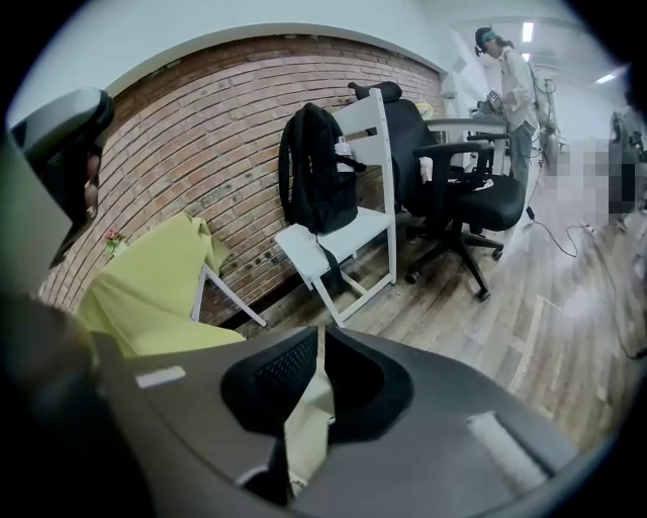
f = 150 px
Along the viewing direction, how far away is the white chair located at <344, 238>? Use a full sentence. The distance from the camera to the white chair located at <344, 238> is 52.9 cm.
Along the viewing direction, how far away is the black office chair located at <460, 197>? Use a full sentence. The distance from the camera to the black office chair located at <460, 197> is 42.4 cm.
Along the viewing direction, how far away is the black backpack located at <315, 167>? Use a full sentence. The distance from the camera to the black backpack located at <315, 167> is 52.1 cm.
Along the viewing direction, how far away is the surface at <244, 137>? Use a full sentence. The distance from the camera to the surface at <244, 137> is 54.4 cm.
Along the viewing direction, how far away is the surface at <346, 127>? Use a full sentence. The distance from the camera to the surface at <346, 127> is 47.4 cm.
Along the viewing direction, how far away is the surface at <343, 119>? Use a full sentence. The distance from the camera to the surface at <343, 119> is 45.8 cm.
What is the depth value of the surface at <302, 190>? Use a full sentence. The range from the camera to the surface at <302, 190> is 54.1 cm.
